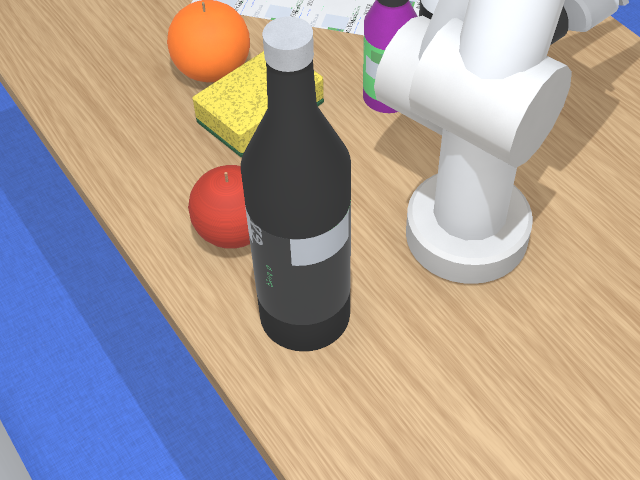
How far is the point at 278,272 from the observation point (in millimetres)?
703

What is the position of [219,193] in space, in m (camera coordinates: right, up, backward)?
(-0.084, 0.039, -0.804)

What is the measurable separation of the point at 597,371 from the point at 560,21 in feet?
0.965

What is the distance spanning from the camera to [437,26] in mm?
735

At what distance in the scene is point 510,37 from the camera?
0.650 meters

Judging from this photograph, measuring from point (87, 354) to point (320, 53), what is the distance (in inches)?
29.41

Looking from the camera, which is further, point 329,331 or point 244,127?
point 244,127

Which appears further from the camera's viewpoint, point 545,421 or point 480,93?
point 545,421

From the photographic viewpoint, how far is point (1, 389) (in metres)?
1.497

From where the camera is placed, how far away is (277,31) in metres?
0.571

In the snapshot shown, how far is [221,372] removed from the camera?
2.543ft

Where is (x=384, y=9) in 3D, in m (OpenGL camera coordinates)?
(0.058, 0.207, -0.864)

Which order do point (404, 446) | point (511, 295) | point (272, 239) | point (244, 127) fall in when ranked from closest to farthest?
point (272, 239)
point (404, 446)
point (511, 295)
point (244, 127)

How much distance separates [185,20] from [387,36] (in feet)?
0.661

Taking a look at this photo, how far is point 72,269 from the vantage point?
5.366ft

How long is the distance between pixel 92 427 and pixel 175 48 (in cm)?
72.7

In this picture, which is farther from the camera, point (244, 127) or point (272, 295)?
point (244, 127)

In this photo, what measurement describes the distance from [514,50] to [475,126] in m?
0.061

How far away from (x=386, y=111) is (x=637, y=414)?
0.377 metres

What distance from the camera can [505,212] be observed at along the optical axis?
2.623 feet

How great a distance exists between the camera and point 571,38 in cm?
101.1

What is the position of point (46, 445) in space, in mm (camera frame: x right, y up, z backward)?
(-408, -307, -1438)

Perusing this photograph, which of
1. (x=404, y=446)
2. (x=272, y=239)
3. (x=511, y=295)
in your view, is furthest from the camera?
(x=511, y=295)
